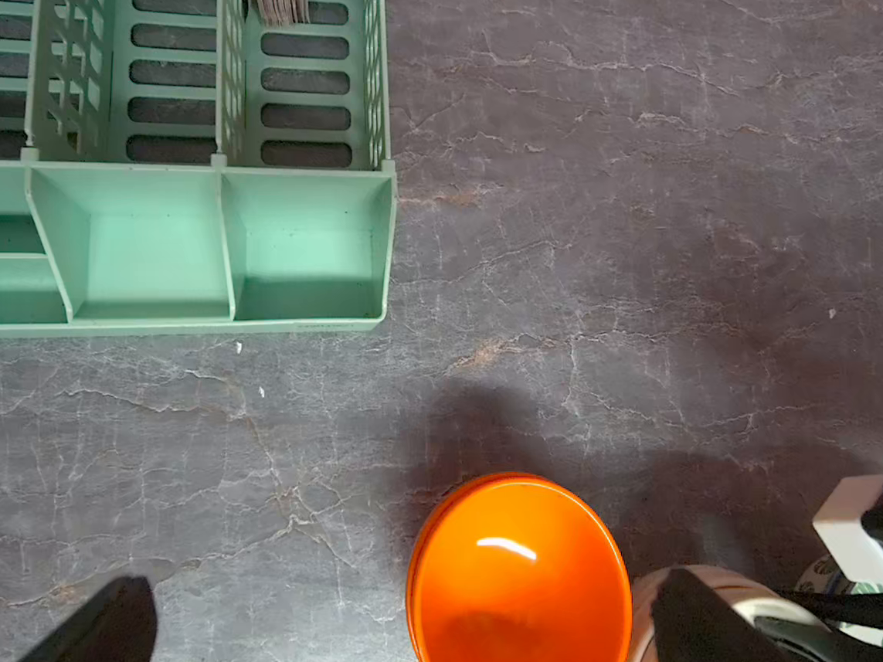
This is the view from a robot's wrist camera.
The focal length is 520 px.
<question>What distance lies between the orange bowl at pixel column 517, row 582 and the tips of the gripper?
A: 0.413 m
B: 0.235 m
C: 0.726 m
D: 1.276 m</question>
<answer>B</answer>
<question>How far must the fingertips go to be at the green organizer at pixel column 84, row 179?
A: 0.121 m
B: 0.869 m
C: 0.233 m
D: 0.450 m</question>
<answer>C</answer>
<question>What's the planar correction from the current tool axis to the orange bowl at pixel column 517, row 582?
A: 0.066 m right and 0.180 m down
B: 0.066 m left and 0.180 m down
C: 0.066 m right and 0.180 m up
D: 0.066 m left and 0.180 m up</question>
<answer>A</answer>
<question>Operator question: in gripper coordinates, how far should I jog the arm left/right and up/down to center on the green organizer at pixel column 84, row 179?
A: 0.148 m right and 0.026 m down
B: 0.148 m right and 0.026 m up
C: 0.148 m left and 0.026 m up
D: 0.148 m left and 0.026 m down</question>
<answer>C</answer>
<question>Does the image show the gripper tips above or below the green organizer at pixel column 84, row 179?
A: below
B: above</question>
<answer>A</answer>
